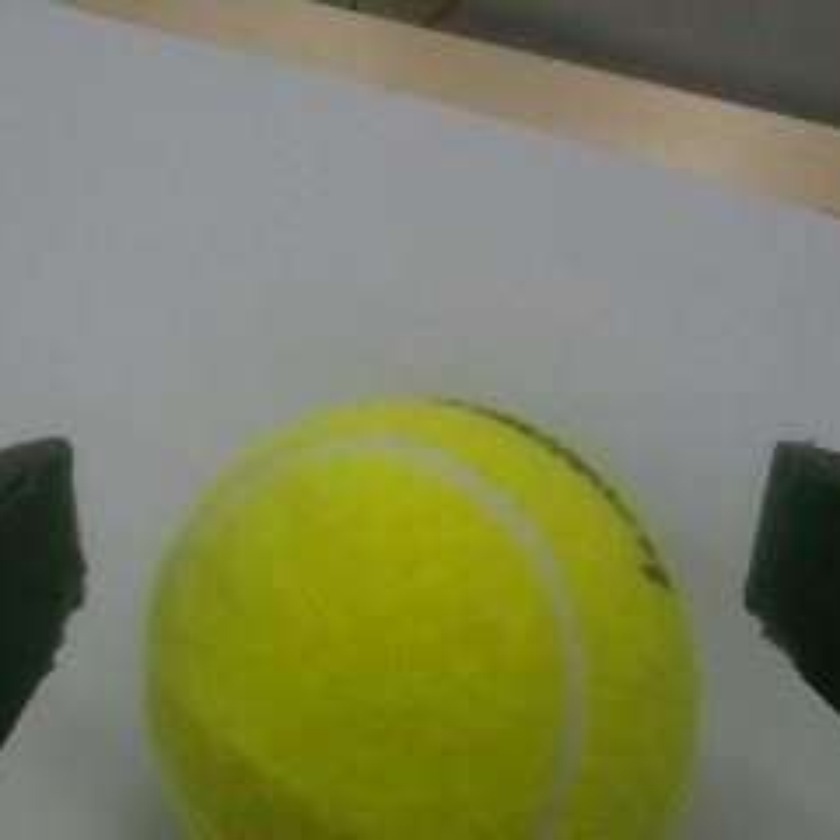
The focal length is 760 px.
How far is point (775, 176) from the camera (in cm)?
26.7
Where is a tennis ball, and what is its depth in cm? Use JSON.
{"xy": [421, 680], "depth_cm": 7.0}
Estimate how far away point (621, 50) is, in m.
1.790
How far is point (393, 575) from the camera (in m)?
0.074
